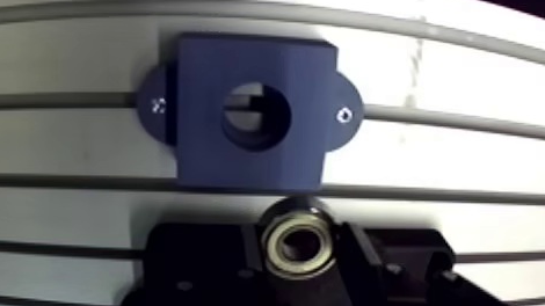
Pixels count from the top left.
- Distance from camera: which is greater, the bearing near (x=298, y=241) or the blue housing near (x=197, y=119)?
Options: the blue housing | the bearing
- the blue housing
- how far away is the round bore near (x=256, y=115) from the camera in this shot
Options: 13.2 inches | 9.3 inches
- 9.3 inches
- What's your best estimate of how long the blue housing near (x=197, y=119) is?
Options: 13.9 inches | 8.1 inches | 4.7 inches | 2.7 inches
- 4.7 inches
- Tell me how far it is between the bearing near (x=298, y=241) and the blue housing near (x=197, y=119).
Options: 3.0 inches | 0.7 inches | 1.4 inches
- 3.0 inches
